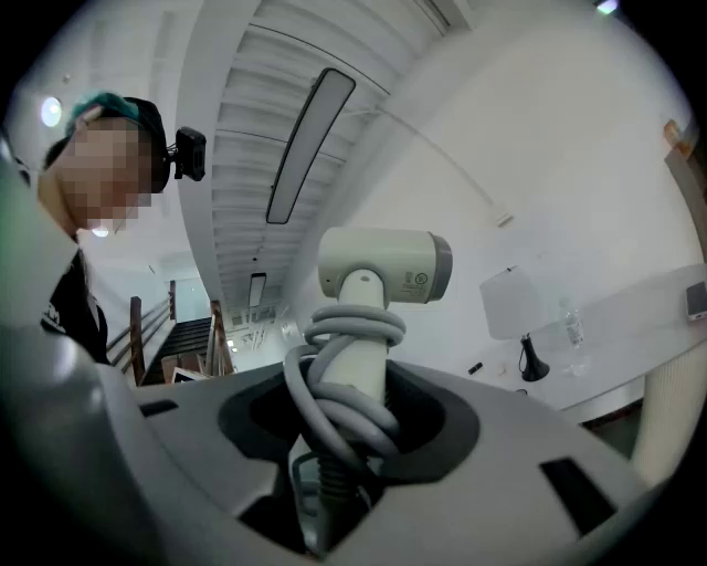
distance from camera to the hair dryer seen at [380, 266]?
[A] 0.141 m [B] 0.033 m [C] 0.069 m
A
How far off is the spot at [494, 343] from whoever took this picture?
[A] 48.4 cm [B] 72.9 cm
B
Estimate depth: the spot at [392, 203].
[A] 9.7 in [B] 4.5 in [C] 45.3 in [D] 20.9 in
C
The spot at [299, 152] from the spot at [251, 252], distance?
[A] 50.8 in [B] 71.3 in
B
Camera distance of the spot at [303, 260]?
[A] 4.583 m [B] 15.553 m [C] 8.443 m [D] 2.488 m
D
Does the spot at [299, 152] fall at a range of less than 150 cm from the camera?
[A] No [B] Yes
B
